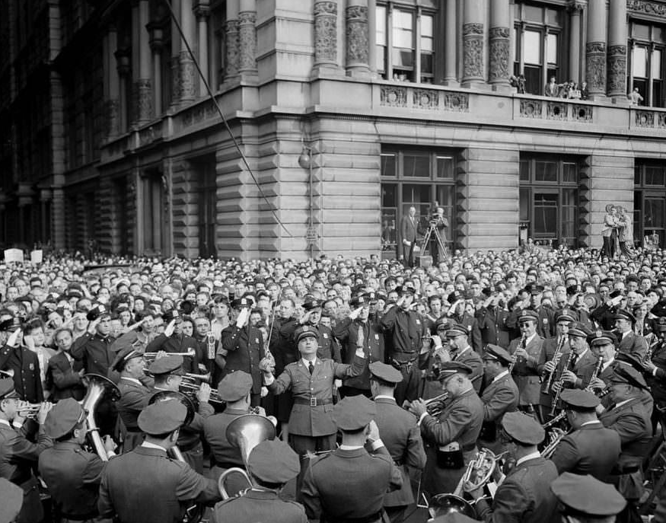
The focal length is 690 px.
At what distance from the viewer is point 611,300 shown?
1335 centimetres

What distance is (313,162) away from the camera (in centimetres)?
2498

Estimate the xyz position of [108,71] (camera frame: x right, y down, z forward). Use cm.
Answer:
(-1330, -1127, 4127)

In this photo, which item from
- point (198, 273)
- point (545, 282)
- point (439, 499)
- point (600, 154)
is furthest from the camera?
point (600, 154)

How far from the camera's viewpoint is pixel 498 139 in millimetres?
28154

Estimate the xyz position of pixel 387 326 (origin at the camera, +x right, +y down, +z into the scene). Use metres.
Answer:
(0.95, 1.15, 12.16)

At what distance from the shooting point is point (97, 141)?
45.8m

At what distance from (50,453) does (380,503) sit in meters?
2.55

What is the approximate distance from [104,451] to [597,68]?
30544 mm

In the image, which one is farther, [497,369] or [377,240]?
[377,240]

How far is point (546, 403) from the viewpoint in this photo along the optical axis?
947 cm

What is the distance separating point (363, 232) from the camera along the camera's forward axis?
25824 millimetres

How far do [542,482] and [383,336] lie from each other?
749 cm

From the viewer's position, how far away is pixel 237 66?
26.9m

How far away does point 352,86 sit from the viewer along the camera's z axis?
82.2 feet

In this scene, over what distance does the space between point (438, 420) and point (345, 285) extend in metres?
9.32

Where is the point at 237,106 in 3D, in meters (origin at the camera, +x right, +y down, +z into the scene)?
(-3.61, -5.86, 26.37)

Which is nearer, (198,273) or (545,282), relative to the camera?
(545,282)

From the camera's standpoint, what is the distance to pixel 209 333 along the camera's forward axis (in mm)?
10842

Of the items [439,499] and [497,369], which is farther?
[497,369]

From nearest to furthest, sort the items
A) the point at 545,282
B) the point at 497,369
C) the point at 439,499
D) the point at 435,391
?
1. the point at 439,499
2. the point at 497,369
3. the point at 435,391
4. the point at 545,282

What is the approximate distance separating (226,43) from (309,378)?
74.5 feet

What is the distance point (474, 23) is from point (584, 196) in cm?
929
